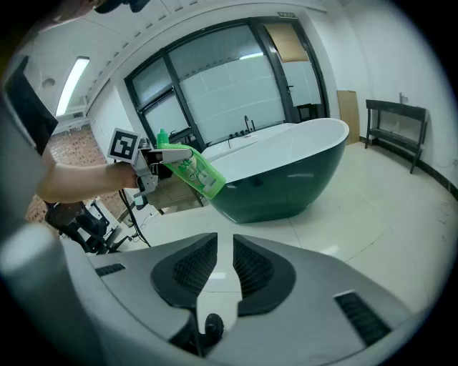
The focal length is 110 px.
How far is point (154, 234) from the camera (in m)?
1.165
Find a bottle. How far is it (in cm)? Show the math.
Position in the image: (189, 171)
Edge pixels: (178, 176), (197, 151)
Span in the image = √((197 - 178)² + (176 - 151)²) = 31 px
Physical span ≈ 8.5 cm
Distance = focal length · physical span / span in the image = 110 · 8.5 / 31 = 30.2 cm
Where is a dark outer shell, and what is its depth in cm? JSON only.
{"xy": [308, 165], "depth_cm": 47.7}
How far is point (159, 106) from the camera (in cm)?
147.5
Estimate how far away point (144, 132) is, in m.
1.622
